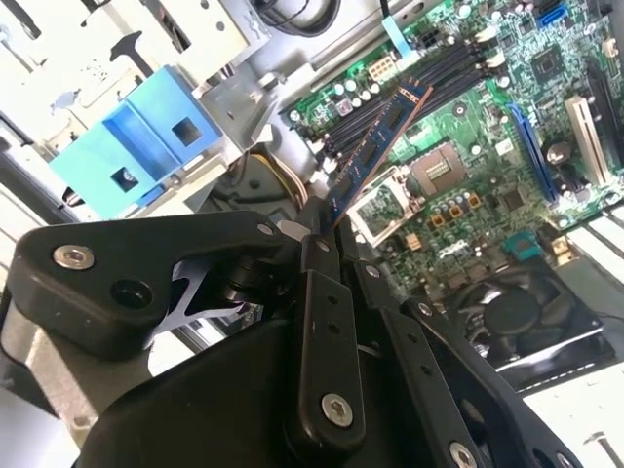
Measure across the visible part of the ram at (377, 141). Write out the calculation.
Real span ≈ 5.6 cm
Edges: (329, 209), (420, 82)
Span in the image = √((420 - 329)² + (209 - 82)²) = 156 px
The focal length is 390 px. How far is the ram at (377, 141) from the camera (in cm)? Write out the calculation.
Depth = focal length · real span / span in the image = 390 · 5.6 / 156 = 14.0 cm
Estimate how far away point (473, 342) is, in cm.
30.7
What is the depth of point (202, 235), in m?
0.093
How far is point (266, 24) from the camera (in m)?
0.302
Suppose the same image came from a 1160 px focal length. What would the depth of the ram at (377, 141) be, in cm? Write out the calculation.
Depth = focal length · real span / span in the image = 1160 · 5.6 / 156 = 41.6 cm
